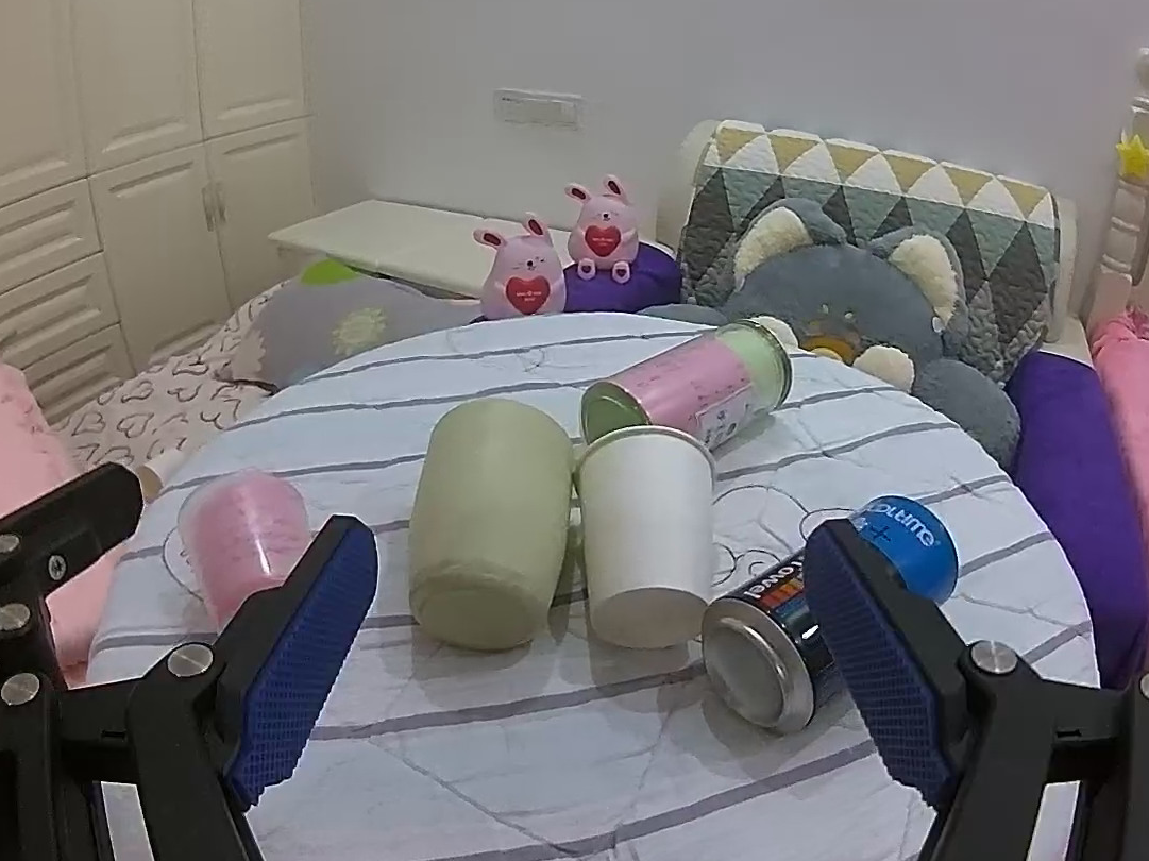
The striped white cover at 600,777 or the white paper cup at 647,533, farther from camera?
the white paper cup
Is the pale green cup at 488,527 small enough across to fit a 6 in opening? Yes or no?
yes
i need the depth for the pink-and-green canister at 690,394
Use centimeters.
36.3 cm
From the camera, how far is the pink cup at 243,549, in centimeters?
24.5 cm
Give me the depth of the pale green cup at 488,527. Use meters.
0.261 m
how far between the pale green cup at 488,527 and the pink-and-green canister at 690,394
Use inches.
5.9 in
